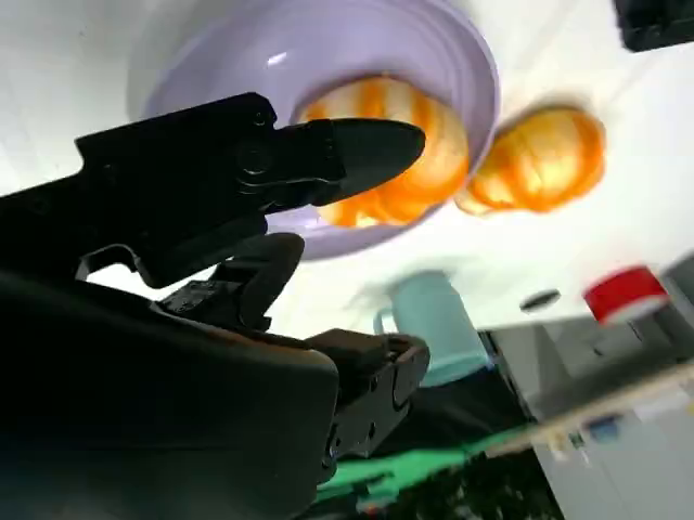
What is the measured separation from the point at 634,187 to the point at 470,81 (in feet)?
0.842

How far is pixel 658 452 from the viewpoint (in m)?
1.839

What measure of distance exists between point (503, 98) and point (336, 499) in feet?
4.363

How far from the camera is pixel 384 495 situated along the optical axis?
144.9 centimetres

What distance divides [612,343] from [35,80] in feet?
6.604

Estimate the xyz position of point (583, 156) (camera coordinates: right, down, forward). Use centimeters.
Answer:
(14.7, -6.7, 26.3)

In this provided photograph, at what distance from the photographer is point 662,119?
1.016 ft

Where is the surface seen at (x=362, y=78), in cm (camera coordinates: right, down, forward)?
(0.8, -9.6, 21.8)

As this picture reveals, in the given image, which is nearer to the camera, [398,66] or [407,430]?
[398,66]

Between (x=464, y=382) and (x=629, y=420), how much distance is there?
1455 millimetres

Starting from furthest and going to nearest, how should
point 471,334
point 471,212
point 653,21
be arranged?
point 471,334
point 471,212
point 653,21

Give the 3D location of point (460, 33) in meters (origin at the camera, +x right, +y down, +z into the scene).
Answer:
(0.051, -0.104, 0.190)

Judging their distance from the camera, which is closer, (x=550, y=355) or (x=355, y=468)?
(x=355, y=468)

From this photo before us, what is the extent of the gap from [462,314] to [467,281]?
0.221ft

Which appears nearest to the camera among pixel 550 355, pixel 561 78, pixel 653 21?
pixel 653 21

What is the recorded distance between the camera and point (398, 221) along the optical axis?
0.267 m

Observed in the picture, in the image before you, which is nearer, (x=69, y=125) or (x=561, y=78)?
(x=69, y=125)

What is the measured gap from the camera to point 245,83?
8.07 inches

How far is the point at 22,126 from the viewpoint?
198 millimetres

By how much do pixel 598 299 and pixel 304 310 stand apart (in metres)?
0.413

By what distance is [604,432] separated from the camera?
203.3cm

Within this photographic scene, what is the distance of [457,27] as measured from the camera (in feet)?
0.613

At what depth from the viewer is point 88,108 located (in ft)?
0.654
